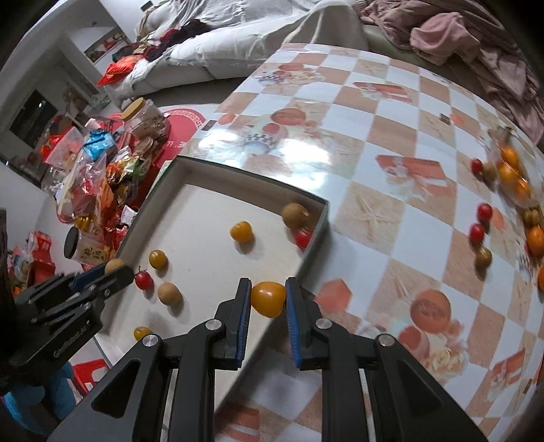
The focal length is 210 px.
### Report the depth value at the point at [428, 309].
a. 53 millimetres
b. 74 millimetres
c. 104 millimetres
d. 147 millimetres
d.

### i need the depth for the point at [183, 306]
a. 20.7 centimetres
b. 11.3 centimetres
a.

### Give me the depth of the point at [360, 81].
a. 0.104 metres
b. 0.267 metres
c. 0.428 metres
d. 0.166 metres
b.

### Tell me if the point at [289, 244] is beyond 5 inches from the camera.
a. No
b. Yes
b.

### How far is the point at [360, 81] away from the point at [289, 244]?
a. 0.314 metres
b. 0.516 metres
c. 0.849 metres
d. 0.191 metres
a.

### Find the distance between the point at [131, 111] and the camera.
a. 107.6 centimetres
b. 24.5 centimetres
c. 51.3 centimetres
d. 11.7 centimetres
c.

